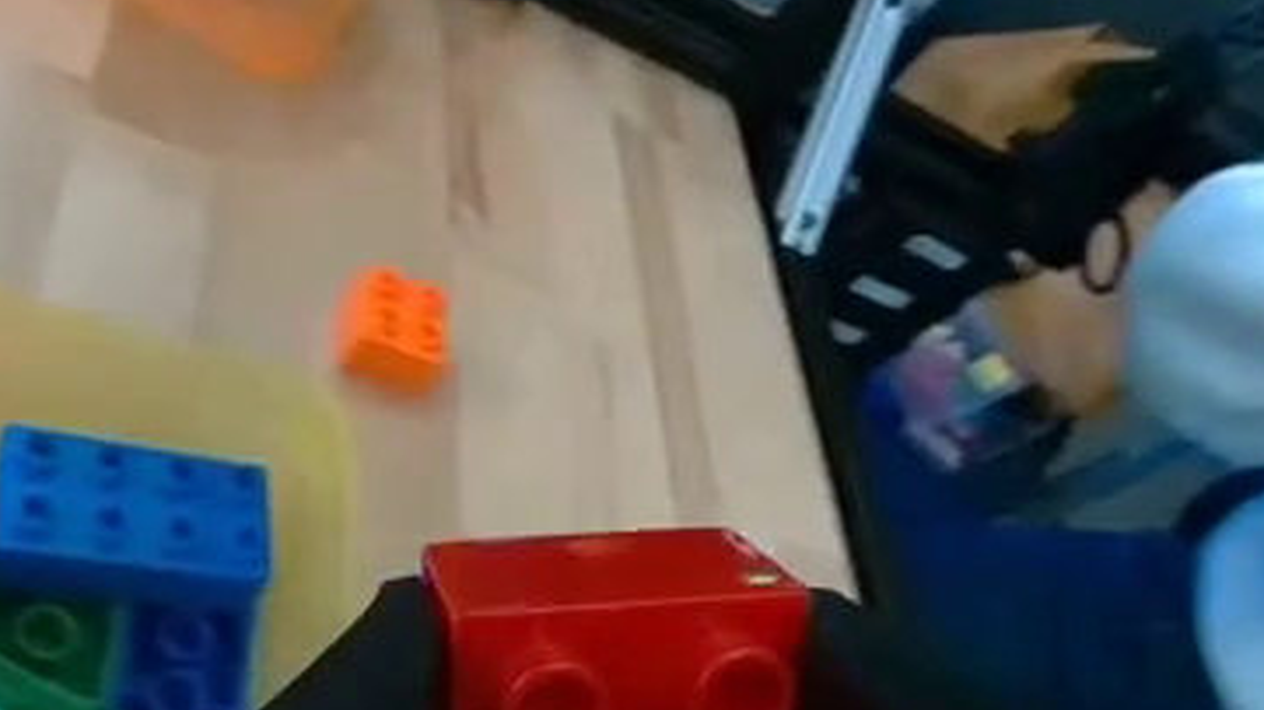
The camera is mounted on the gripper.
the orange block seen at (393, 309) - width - 3.5 centimetres.
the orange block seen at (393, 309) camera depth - 37.7 centimetres.
